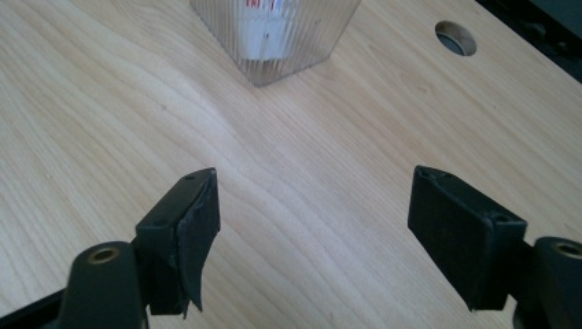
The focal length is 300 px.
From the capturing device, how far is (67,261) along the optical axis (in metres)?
0.150

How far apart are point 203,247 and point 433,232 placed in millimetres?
66

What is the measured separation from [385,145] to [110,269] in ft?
0.671

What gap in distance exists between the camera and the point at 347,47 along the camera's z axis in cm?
26.4

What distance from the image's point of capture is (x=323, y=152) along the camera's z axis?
213mm

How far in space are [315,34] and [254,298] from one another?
17.1 cm

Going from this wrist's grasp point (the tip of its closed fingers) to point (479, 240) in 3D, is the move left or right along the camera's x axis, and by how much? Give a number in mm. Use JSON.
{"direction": "right", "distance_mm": 35}

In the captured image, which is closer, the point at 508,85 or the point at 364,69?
the point at 364,69

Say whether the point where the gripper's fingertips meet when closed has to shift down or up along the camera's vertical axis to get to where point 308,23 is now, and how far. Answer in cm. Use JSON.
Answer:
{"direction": "up", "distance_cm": 9.4}

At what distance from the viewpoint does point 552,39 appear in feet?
5.015

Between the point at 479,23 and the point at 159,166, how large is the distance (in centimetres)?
36.4

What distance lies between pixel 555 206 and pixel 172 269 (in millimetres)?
305

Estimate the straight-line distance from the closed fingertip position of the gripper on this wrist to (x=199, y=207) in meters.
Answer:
0.047

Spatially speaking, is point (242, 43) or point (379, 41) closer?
point (242, 43)

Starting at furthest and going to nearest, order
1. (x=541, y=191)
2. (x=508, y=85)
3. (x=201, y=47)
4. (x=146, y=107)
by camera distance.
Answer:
(x=508, y=85)
(x=541, y=191)
(x=201, y=47)
(x=146, y=107)

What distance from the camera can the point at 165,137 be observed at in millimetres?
190

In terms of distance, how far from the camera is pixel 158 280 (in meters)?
0.067

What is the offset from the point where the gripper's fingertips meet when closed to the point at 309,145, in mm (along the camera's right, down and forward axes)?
(5, -20, 100)

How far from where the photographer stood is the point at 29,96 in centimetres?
17.9

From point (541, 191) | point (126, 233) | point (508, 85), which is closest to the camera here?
point (126, 233)

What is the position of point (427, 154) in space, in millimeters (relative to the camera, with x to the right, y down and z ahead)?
(108, -8, 235)

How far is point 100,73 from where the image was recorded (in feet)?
0.646

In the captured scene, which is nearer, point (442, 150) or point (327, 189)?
point (327, 189)

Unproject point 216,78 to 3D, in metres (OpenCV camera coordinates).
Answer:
(-0.054, -0.062, 0.217)

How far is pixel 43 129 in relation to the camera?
17.3 cm

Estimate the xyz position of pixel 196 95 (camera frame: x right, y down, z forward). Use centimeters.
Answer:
(-6.5, -4.8, 20.8)

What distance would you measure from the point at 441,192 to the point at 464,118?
0.218 metres
